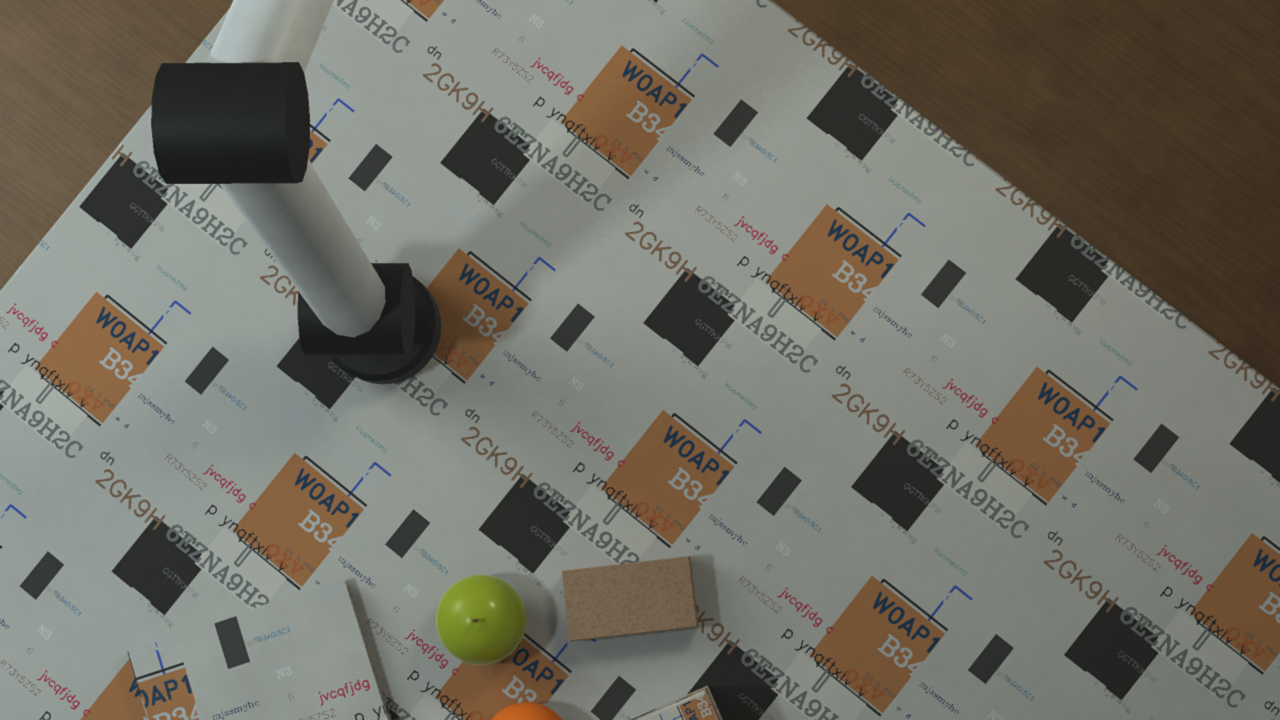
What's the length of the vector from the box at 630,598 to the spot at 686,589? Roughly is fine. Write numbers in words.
Four centimetres.
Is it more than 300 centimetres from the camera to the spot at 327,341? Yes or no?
No.
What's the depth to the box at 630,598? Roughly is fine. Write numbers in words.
One hundred fifty-four centimetres.
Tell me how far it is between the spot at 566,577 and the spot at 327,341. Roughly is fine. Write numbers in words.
Twenty-three centimetres.
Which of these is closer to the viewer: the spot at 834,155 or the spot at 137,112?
The spot at 834,155.
